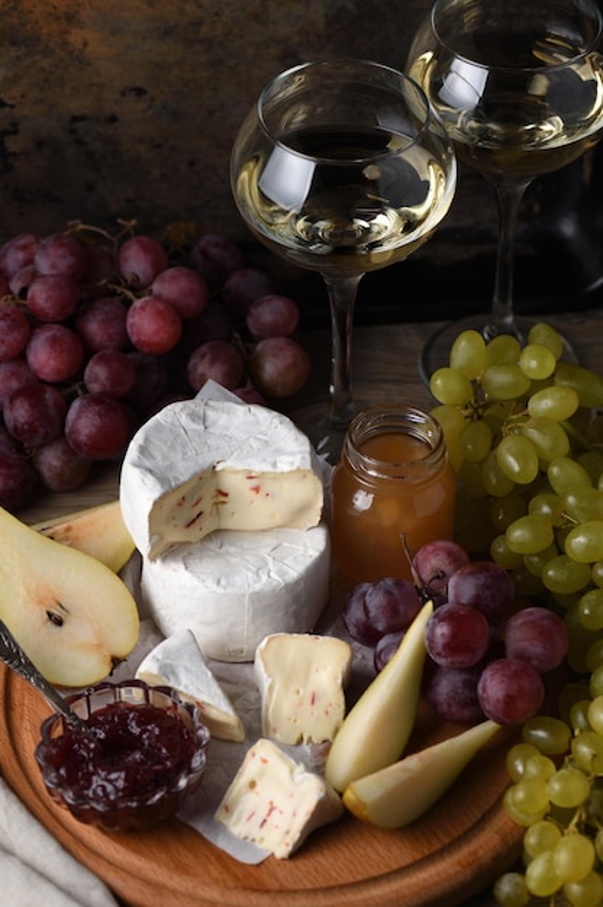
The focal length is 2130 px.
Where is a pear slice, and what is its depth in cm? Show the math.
Location: (381, 712)
Endpoints: (339, 790), (432, 603)
Size in pixels = sqrt((432 - 339)**2 + (790 - 603)**2) = 209 px
Actual size ~ 8.1 cm
Distance from the camera = focal length * actual size / size in pixels = 2130 * 8.1 / 209 = 82.6 cm
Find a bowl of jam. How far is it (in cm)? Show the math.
Location: (123, 755)
Endpoints: (42, 775), (209, 735)
Size in pixels = sqrt((209 - 42)**2 + (775 - 735)**2) = 172 px
Actual size ~ 6.6 cm
Distance from the camera = focal length * actual size / size in pixels = 2130 * 6.6 / 172 = 81.7 cm
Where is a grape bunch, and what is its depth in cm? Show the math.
Location: (463, 633)
Endpoints: (358, 584), (544, 683)
Size in pixels = sqrt((544 - 358)**2 + (683 - 584)**2) = 211 px
Actual size ~ 8.4 cm
Distance from the camera = focal length * actual size / size in pixels = 2130 * 8.4 / 211 = 84.8 cm
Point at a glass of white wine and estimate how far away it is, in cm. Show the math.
Location: (341, 190)
Endpoints: (332, 460), (347, 60)
Size in pixels = sqrt((347 - 332)**2 + (460 - 60)**2) = 400 px
Actual size ~ 17.1 cm
Distance from the camera = focal length * actual size / size in pixels = 2130 * 17.1 / 400 = 91.1 cm
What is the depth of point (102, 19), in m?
0.997
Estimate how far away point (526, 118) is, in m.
0.950
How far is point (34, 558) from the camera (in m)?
0.890
